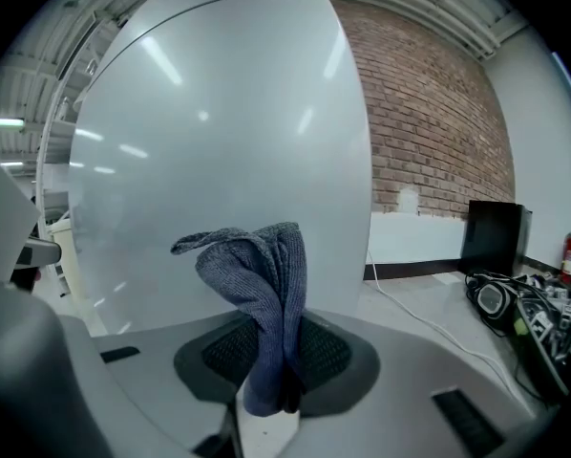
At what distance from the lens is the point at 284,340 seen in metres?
0.082

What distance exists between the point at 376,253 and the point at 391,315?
32.5 cm

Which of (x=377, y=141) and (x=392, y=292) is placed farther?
(x=377, y=141)

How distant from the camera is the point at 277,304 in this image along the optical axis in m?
0.087

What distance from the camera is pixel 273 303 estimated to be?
0.085 metres

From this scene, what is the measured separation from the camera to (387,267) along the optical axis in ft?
2.079

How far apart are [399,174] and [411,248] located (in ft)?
1.277

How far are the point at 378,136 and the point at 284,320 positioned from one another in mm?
894

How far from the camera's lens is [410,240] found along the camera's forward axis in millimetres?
635

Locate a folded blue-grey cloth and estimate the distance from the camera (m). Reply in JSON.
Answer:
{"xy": [259, 272], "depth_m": 0.094}

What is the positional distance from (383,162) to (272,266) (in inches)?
32.40

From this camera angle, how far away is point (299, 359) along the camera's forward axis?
0.077 metres

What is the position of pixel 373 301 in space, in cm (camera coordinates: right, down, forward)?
(34.2, 27.4, 46.9)

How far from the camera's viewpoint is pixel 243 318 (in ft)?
0.258

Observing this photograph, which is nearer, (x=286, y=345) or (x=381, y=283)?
(x=286, y=345)

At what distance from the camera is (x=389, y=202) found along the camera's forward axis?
654 millimetres

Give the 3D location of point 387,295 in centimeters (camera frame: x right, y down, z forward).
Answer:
(42.3, 26.9, 49.3)
